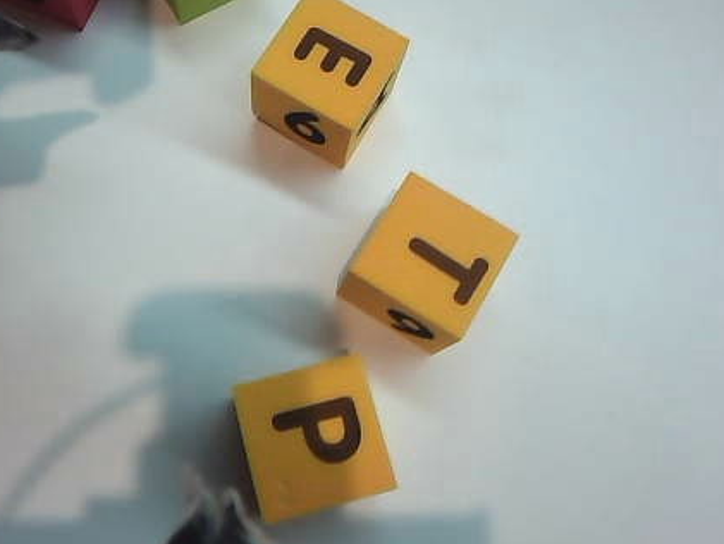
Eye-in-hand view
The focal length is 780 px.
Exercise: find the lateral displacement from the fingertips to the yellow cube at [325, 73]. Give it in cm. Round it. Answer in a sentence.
Relative to the jaws, the side-to-side position of the yellow cube at [325, 73] is 2 cm right.

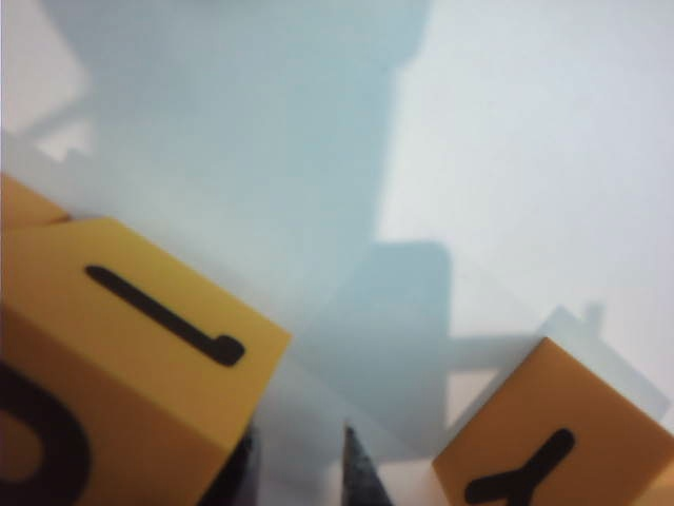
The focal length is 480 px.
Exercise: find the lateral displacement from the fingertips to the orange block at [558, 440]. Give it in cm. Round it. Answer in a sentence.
Relative to the jaws, the side-to-side position of the orange block at [558, 440] is 6 cm right.

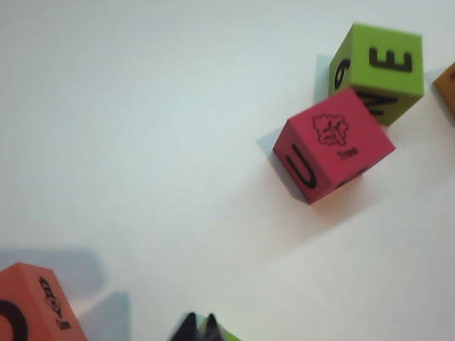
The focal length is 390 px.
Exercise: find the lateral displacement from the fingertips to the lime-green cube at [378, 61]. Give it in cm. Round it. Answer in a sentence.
Relative to the jaws, the side-to-side position of the lime-green cube at [378, 61] is 10 cm right.

